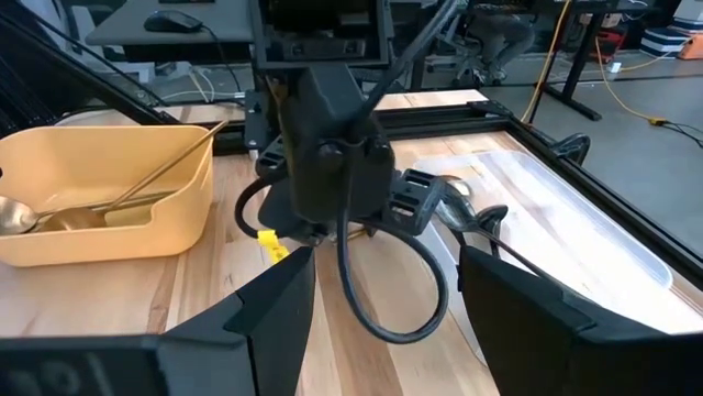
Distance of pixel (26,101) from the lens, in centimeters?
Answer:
roughly 192.9cm
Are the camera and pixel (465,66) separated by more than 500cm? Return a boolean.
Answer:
false
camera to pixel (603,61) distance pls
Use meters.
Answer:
roughly 3.597m
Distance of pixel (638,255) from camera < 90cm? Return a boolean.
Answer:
true
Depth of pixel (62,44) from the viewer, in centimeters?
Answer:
roughly 39.7cm
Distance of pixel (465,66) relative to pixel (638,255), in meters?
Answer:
roughly 3.210m
